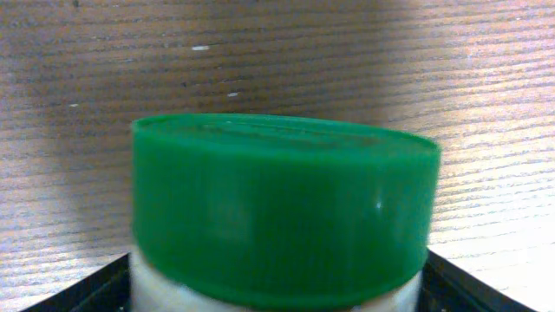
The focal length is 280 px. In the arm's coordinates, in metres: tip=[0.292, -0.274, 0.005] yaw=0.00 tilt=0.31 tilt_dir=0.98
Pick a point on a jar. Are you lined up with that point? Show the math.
Jar: at (284, 200)
Spot straight below the gripper: (276, 256)
Error right in the image ≈ 0.001 m
Error up in the image ≈ 0.022 m
Image right, in the arm's axes = (cos(yaw), sin(yaw)) = (cos(0.00), sin(0.00)) = (1.000, 0.000)
Image up, in the arm's axes = (-sin(yaw), cos(yaw)) = (0.000, 1.000)
Move = error right × image right + error up × image up = 0.001 × (1.000, 0.000) + 0.022 × (0.000, 1.000) = (0.001, 0.022) m
Target = tip + move = (0.292, -0.274) + (0.001, 0.022) = (0.293, -0.252) m
Length of the move = √(0.001² + 0.022²) = 0.022 m
Lined up (within 0.02 m)? 0.022 ≥ 0.02, so no
